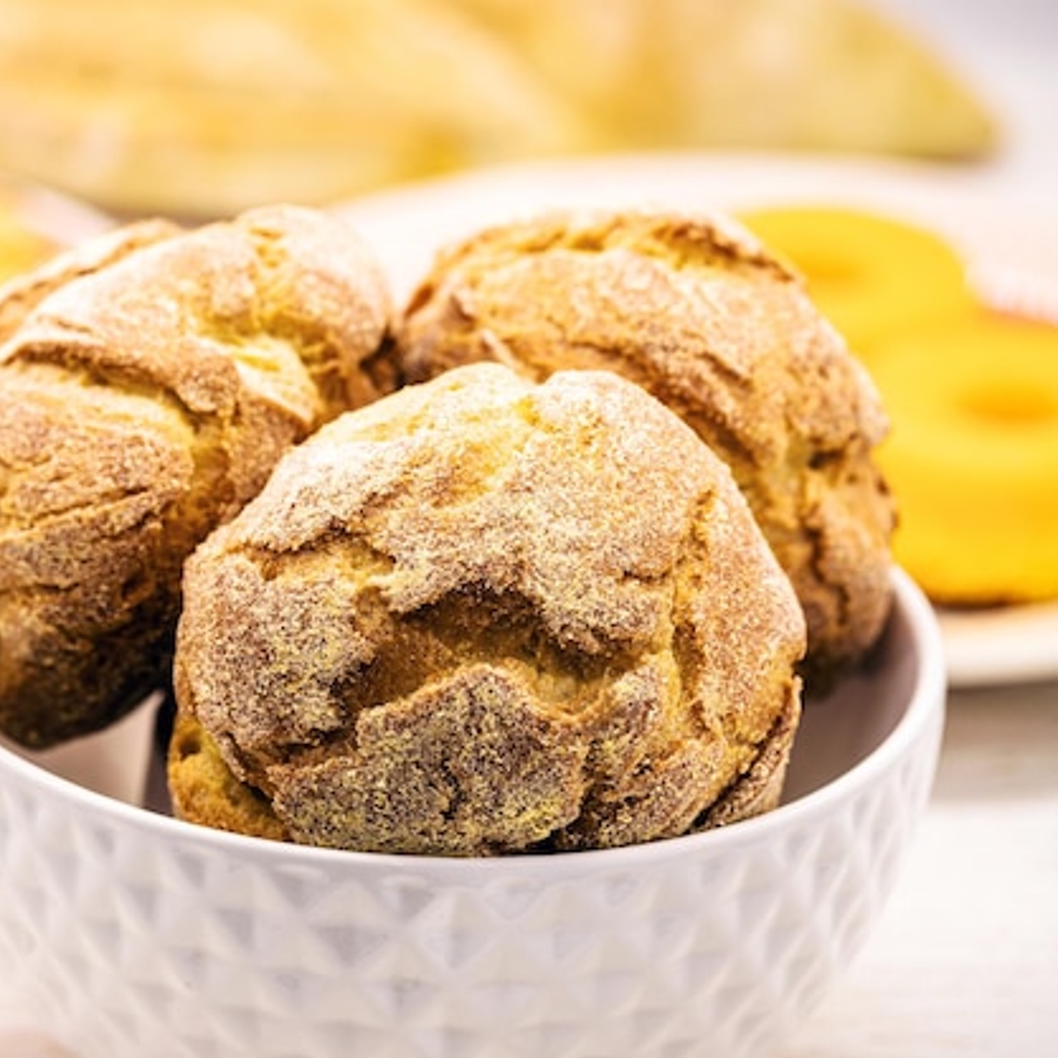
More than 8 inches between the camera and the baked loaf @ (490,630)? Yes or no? Yes.
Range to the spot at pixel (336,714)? Estimated at 17.3 inches.
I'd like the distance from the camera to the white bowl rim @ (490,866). That's 17.2 inches.
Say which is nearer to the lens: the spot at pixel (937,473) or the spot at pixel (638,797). Looks like the spot at pixel (638,797).
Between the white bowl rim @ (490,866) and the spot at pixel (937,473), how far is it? My estimate is 8.4 inches.
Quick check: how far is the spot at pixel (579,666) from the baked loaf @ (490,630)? Roughly 0.5 inches.
